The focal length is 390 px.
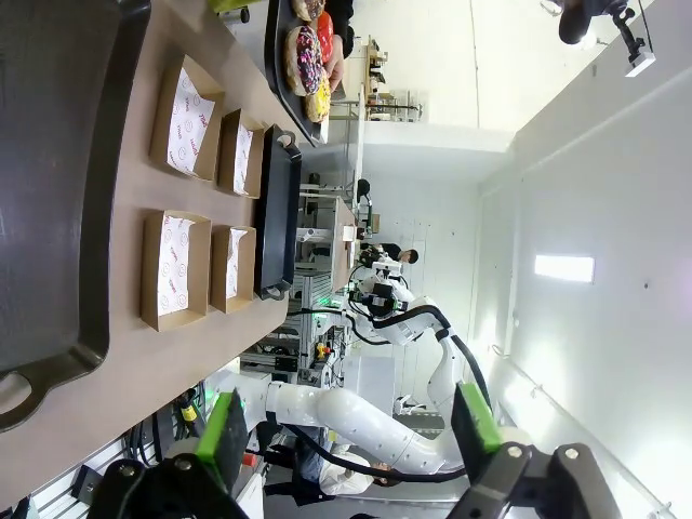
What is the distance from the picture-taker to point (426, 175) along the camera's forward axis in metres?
4.964

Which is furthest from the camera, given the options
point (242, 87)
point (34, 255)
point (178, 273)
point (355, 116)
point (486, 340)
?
point (486, 340)

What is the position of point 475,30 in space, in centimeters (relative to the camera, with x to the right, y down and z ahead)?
(175.2, -315.9, 443.8)

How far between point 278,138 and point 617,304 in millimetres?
2181

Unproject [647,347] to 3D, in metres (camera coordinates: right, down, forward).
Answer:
(1.619, 0.446, 1.626)

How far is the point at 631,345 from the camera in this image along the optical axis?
1.775 metres

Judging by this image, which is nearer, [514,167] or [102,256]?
[102,256]

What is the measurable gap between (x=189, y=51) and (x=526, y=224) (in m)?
3.776

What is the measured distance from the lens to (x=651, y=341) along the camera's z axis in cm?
159.2

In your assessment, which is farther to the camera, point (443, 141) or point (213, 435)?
point (443, 141)

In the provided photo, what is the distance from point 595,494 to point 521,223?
4.118 m

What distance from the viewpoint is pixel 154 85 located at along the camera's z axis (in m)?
0.399

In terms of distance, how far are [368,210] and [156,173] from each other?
4.361 metres

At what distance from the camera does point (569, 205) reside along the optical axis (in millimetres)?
2701

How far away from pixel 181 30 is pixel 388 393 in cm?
264.8

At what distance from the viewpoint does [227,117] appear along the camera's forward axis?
59.6 cm

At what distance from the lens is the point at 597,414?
200.9 centimetres

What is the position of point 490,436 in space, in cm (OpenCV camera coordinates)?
(3.9, 4.6, 9.4)

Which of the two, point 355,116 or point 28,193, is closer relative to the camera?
point 28,193

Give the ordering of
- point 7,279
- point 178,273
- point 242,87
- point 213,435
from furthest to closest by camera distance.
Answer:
1. point 242,87
2. point 178,273
3. point 7,279
4. point 213,435

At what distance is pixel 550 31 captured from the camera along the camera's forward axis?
13.258 feet

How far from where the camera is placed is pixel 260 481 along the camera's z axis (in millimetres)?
1180

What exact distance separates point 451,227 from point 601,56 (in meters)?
3.122
